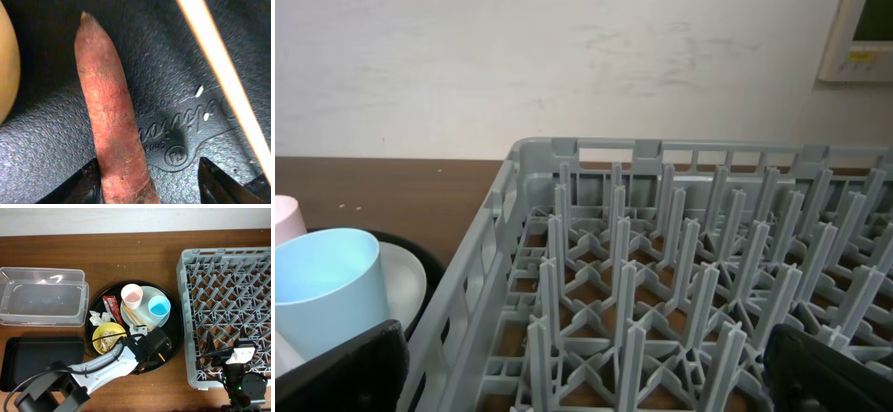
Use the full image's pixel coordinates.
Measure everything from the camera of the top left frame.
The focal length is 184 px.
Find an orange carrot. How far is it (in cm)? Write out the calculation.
Pixel: (111, 113)
Endpoints: (89, 116), (132, 104)
Span in the image = √((132 - 89)² + (116 - 104)²) = 45 px
True span ≈ 2.1 cm
Distance from the camera = focal length · true span / span in the image = 184 · 2.1 / 45 = 8.6 cm
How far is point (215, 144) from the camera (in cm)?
10.8
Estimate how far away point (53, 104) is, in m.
0.095
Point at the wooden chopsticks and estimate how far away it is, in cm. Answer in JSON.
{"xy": [230, 85], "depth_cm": 7.7}
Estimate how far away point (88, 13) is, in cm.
8.8
